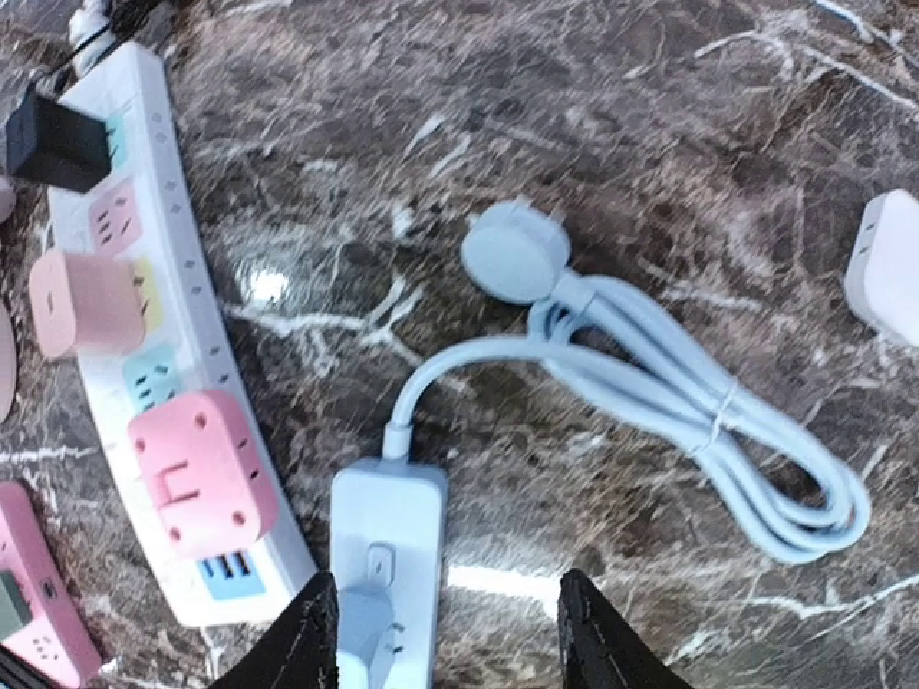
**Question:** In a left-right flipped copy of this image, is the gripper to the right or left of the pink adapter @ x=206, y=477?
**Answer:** left

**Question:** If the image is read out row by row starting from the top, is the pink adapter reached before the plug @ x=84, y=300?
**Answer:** no

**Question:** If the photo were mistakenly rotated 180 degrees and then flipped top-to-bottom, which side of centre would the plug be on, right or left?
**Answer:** right

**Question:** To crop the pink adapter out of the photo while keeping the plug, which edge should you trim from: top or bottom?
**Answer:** bottom

